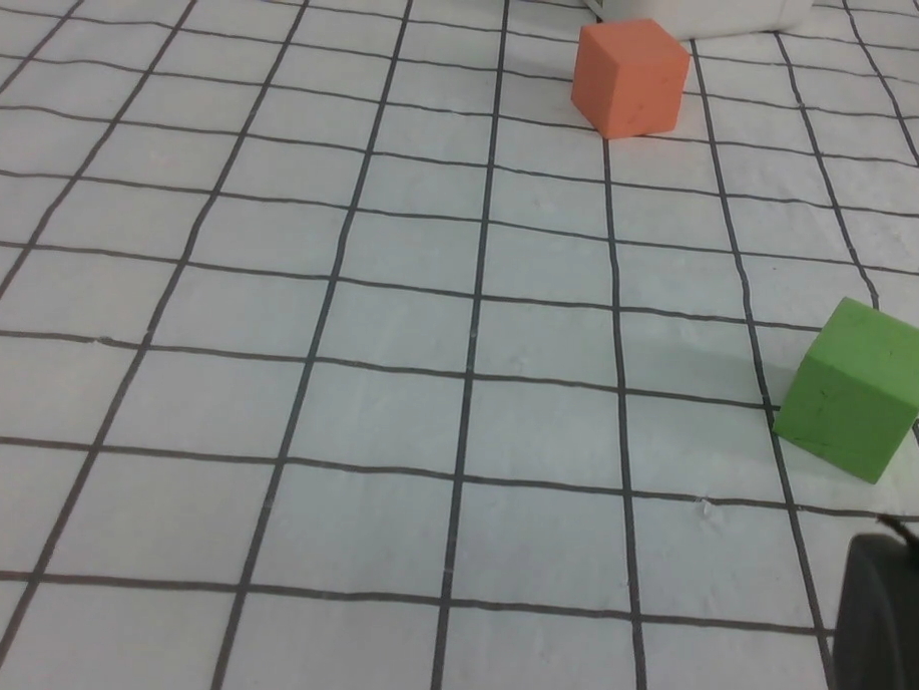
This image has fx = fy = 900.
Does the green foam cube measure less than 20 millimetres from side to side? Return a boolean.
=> false
